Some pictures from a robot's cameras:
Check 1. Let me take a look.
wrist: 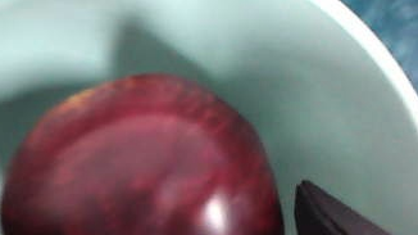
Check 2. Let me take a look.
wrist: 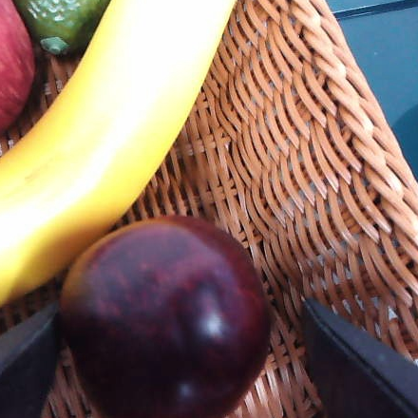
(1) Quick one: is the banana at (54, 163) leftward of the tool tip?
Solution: Yes.
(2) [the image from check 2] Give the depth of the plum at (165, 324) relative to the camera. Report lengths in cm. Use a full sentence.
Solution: The camera sees the plum at (165, 324) at a depth of 9.8 centimeters.
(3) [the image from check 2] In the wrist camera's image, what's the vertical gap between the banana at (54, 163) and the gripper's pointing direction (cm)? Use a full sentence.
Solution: The vertical component of the banana at (54, 163)'s offset from the gripper axis, in the wrist image, is 3.8 centimeters up.
